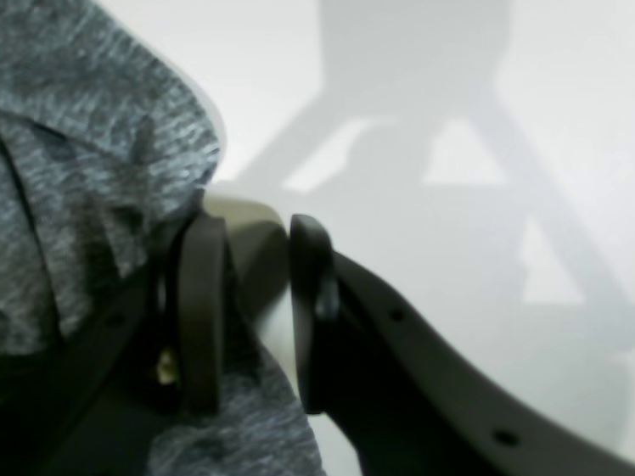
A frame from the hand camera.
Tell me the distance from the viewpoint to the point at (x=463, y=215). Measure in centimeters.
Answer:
10.9 centimeters
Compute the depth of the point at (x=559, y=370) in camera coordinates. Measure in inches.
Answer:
4.9 inches
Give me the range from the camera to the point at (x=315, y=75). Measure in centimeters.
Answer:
9.7 centimeters
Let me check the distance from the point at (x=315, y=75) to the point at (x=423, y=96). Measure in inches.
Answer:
0.9 inches
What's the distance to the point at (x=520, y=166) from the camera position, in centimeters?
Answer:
10.7 centimeters
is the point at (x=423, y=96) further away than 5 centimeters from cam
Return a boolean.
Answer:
True
